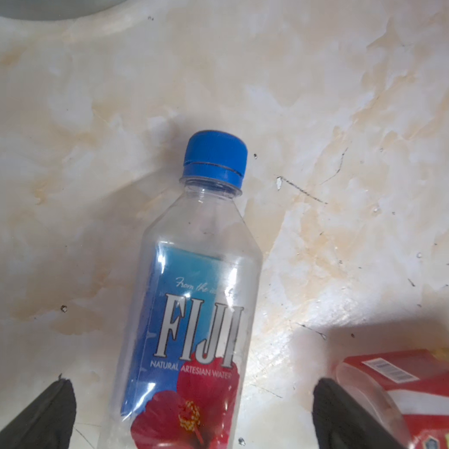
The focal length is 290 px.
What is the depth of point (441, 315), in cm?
18.5
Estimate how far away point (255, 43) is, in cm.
18.0
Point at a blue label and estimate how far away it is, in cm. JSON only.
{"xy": [190, 323], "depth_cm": 11.6}
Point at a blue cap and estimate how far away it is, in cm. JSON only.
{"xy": [216, 151], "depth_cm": 13.2}
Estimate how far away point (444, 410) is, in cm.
12.4
